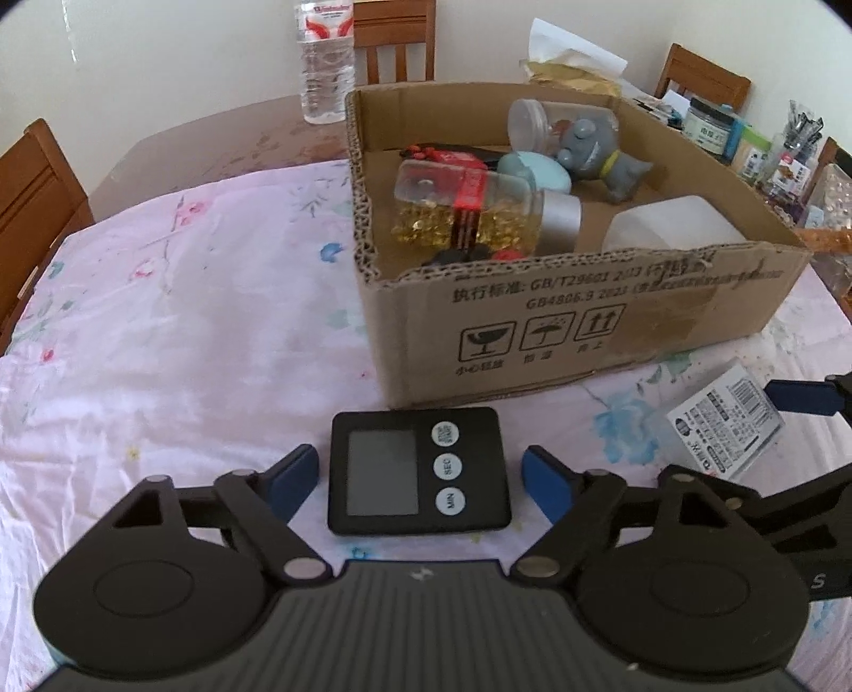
Question: camera-relative depth of the grey toy versus the black digital timer: farther or closer?
Answer: farther

Question: Tell me whether the grey toy is left or right of the black digital timer in the image.
Answer: right

Question: Horizontally in the photo, is the path from the cardboard box at pixel column 457, row 332 to the grey toy to the right or to the left?
Answer: right

